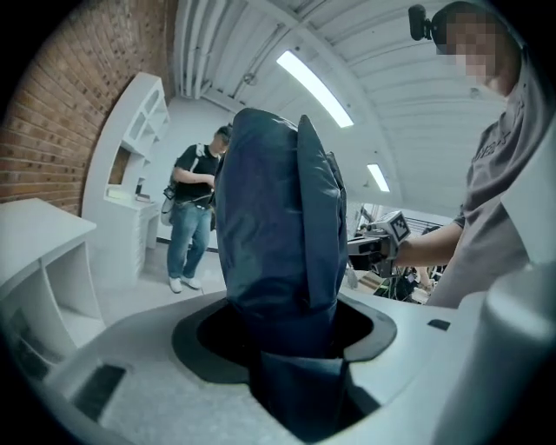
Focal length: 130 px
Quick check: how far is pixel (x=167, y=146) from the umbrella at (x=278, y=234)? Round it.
2.7 m
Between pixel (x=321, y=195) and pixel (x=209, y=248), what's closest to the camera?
pixel (x=321, y=195)
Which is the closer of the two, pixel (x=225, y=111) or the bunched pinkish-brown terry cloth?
no bunched pinkish-brown terry cloth visible
